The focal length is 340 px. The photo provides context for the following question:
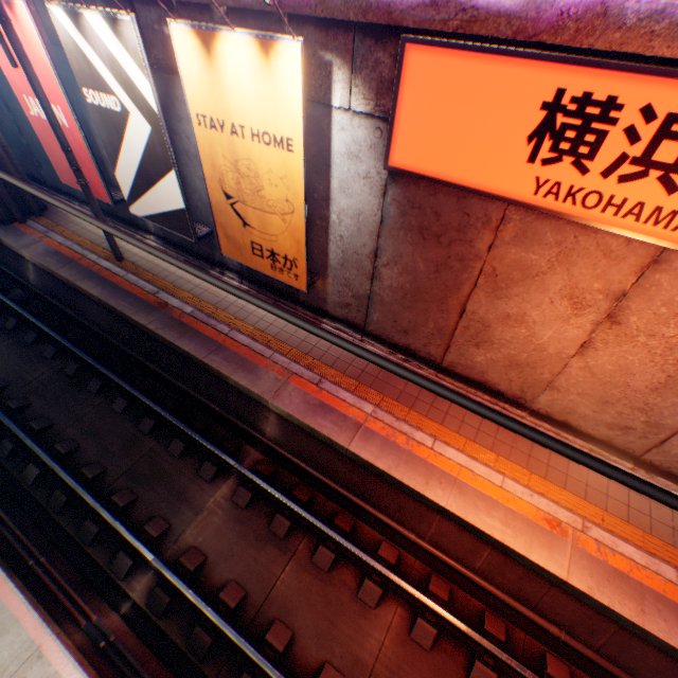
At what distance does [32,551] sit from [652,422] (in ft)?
36.3

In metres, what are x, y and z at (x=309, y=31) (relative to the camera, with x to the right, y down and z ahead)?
(-0.44, -4.60, 5.06)

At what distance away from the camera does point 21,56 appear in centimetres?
689

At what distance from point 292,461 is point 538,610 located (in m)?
5.26

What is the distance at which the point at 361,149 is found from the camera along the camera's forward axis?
578cm

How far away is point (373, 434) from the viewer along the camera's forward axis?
688cm

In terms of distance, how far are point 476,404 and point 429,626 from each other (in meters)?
6.61

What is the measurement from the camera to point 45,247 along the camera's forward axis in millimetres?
10805

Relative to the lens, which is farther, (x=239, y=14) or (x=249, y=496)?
(x=249, y=496)

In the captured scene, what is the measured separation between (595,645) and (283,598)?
17.2 ft

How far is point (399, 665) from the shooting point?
5445 mm

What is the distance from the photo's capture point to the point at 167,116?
302 inches

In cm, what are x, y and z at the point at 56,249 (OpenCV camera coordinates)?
(-896, -284, 1076)

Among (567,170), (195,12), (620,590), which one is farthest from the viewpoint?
(195,12)

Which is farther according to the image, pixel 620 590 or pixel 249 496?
pixel 249 496

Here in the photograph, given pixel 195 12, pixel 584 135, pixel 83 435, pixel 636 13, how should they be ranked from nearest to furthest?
pixel 636 13
pixel 584 135
pixel 195 12
pixel 83 435

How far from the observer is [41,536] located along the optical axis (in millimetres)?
6363

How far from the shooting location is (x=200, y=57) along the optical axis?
559 cm

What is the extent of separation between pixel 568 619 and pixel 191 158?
11900 mm

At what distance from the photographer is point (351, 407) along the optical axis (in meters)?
7.29

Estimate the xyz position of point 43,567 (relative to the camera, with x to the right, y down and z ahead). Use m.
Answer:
(-5.02, 3.89, 5.77)

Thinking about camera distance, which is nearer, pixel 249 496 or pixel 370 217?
pixel 370 217

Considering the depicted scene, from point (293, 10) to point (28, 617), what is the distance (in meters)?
9.33
